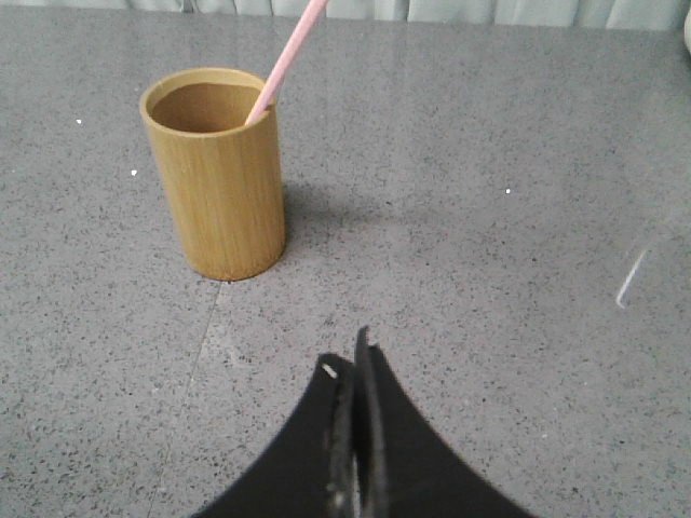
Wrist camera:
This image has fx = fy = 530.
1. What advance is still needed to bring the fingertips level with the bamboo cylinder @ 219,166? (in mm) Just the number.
220
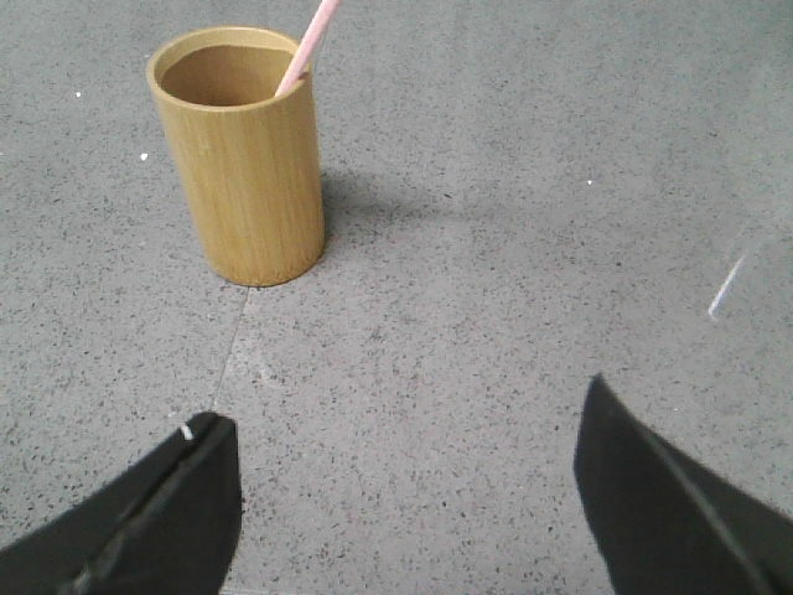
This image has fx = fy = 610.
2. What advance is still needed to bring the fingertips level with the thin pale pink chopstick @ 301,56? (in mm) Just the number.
219
